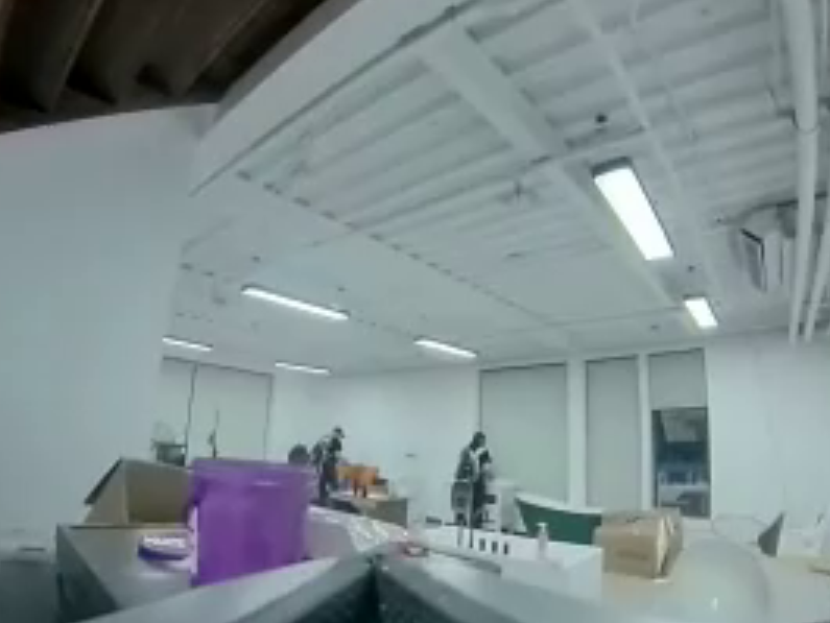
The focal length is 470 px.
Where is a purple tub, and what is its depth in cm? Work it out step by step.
Pixel: (245, 518)
Opposite edges: (189, 521), (308, 521)
Span in the image = 308 - 189 = 119 px
Real span ≈ 14.1 cm
Distance from the camera = focal length * real span / span in the image = 470 * 14.1 / 119 = 55.7 cm
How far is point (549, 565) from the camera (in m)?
2.748
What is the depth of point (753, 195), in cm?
238.1
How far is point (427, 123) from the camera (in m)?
2.258
